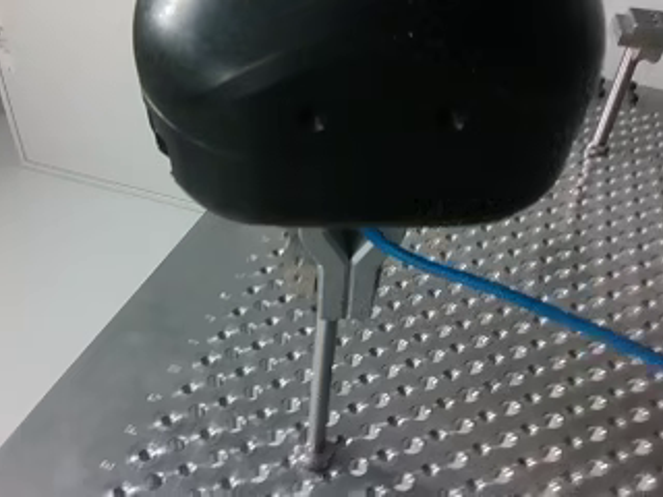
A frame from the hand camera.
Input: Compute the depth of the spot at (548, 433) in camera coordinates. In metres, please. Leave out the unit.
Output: 0.304
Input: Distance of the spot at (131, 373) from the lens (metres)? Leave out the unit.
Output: 0.311
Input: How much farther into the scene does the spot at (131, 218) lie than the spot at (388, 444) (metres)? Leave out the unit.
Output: 1.265
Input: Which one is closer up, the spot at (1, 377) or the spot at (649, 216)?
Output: spot at (649, 216)
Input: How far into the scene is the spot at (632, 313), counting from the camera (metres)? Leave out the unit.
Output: 0.383
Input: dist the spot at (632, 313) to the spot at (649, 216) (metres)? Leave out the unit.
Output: 0.109
